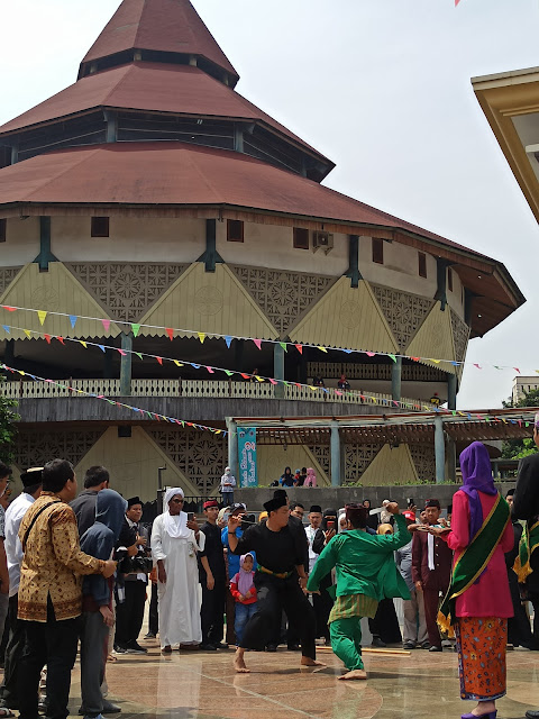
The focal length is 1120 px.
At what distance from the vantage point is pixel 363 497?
70.3 feet

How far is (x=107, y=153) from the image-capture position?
3194 cm

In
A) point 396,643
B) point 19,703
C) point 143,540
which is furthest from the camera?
point 396,643

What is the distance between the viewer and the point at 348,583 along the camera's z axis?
28.3 feet

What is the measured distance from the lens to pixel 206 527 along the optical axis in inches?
472

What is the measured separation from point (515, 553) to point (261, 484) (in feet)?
58.4

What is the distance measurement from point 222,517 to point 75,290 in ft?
54.5

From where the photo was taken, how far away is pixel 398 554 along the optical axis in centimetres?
1223

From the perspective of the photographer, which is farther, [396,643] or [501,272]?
[501,272]

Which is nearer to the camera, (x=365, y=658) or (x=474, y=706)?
(x=474, y=706)

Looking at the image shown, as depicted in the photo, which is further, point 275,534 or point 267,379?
point 267,379

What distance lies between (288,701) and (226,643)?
4.52 metres

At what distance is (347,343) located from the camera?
97.7ft

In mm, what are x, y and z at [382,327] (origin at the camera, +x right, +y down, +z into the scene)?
(3073, -871, 30469)

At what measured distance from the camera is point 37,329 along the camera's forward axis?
28281 millimetres

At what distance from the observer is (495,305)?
37.1 meters

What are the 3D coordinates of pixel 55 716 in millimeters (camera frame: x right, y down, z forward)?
(-1206, 2010, 6309)

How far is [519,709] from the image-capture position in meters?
7.10

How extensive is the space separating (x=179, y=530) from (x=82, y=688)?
15.2ft

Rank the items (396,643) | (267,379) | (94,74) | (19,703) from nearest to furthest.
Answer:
(19,703)
(396,643)
(267,379)
(94,74)

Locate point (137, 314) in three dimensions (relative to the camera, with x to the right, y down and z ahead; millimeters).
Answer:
(-3289, -1134, 27891)

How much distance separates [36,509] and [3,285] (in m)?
23.2

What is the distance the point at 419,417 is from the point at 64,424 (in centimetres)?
1030
